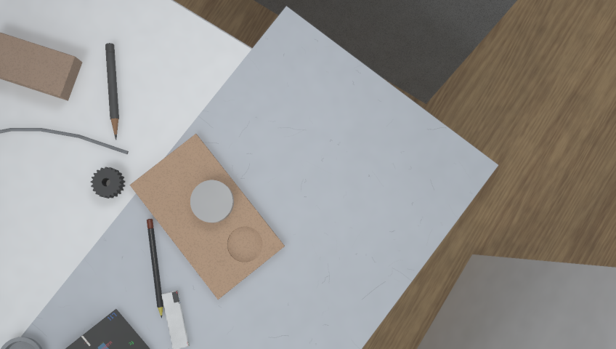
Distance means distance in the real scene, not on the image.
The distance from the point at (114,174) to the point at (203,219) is 5.2 in.
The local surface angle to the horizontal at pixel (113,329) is 30°.
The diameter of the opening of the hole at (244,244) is 1.8 in.
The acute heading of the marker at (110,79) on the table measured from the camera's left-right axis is 84°.
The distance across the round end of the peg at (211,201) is 2.2 in.
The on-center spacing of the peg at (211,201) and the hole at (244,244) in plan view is 2.7 in.
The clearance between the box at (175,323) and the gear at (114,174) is 5.6 in.
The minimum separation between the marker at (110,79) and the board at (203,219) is 2.4 in.
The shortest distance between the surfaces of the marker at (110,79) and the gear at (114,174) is 1.5 in.
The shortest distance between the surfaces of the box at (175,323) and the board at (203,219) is 1.3 in.
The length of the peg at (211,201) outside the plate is 0.6 in.
